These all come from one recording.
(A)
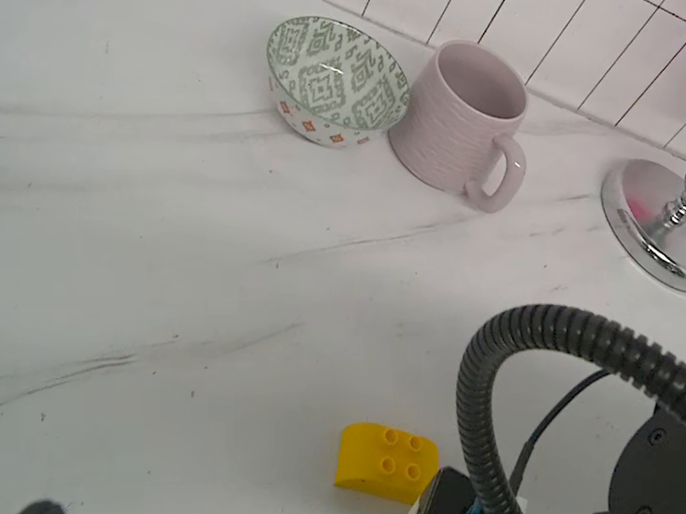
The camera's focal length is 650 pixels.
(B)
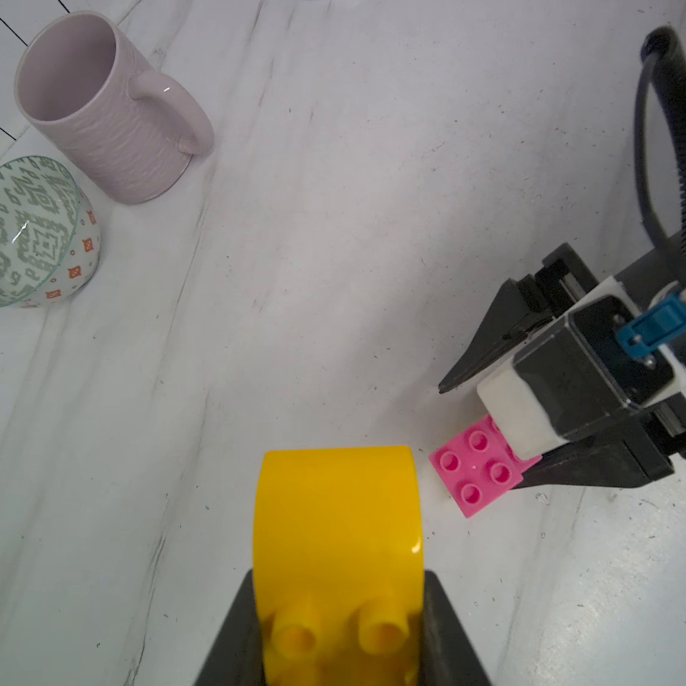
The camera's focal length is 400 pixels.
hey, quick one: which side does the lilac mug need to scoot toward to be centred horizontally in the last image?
Right

